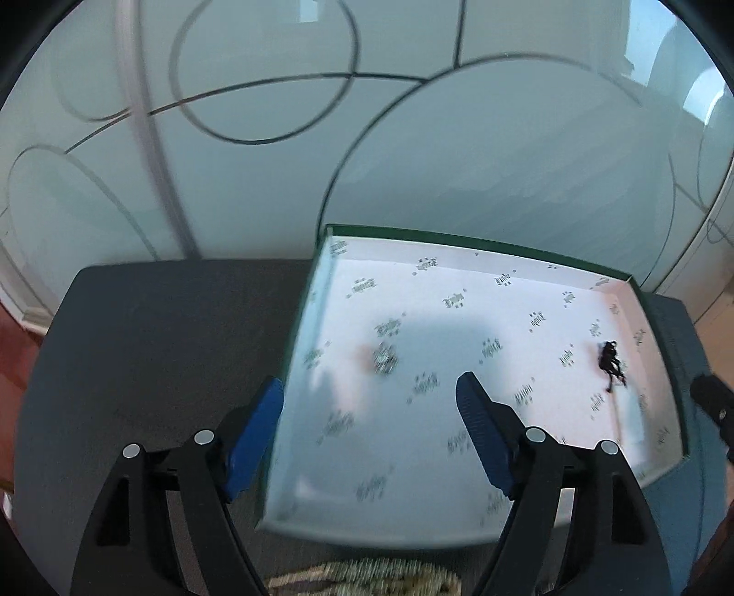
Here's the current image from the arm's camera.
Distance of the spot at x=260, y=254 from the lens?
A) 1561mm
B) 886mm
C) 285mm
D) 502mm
C
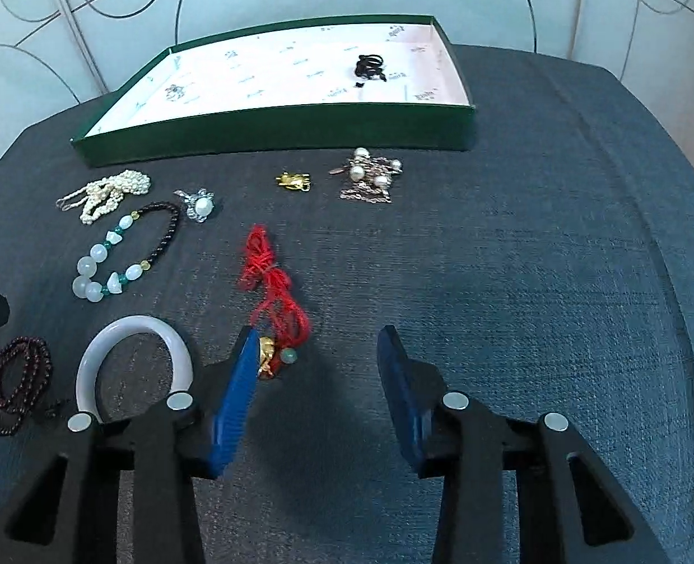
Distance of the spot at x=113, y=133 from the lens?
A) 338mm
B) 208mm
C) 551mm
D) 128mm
B
